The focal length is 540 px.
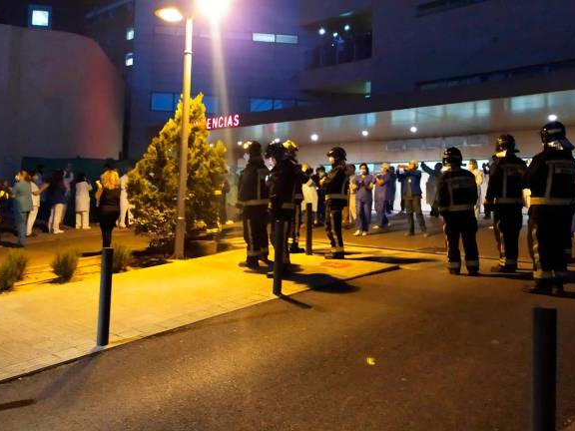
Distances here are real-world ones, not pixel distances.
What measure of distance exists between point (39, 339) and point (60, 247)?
767 cm

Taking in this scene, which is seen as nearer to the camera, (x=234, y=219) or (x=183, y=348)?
(x=183, y=348)

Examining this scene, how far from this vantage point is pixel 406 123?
19.8m

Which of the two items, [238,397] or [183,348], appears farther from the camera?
[183,348]

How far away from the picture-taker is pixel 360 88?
30.6 m

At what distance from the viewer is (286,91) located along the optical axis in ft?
118

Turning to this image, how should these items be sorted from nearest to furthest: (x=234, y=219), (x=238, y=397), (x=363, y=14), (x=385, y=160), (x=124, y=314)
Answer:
(x=238, y=397)
(x=124, y=314)
(x=234, y=219)
(x=385, y=160)
(x=363, y=14)

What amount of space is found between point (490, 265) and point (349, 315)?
160 inches

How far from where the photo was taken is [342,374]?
4.27 meters

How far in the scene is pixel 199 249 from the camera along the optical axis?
33.4ft

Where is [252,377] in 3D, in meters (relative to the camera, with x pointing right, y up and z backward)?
(-0.28, -1.29, -4.28)

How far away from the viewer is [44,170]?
19.8m

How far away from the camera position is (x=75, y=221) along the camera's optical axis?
58.6 ft

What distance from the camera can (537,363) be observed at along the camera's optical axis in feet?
8.45

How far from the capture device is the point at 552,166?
6519 millimetres

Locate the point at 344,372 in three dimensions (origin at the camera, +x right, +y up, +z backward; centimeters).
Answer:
(46, -127, -431)

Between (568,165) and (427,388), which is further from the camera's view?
(568,165)

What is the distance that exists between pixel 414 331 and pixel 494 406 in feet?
5.48

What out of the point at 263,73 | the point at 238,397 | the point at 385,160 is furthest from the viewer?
the point at 263,73

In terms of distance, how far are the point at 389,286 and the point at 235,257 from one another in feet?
11.3

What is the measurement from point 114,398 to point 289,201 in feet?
16.1

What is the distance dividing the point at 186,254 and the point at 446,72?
61.4ft

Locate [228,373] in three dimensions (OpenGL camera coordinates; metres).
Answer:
(-0.48, -1.29, -4.37)
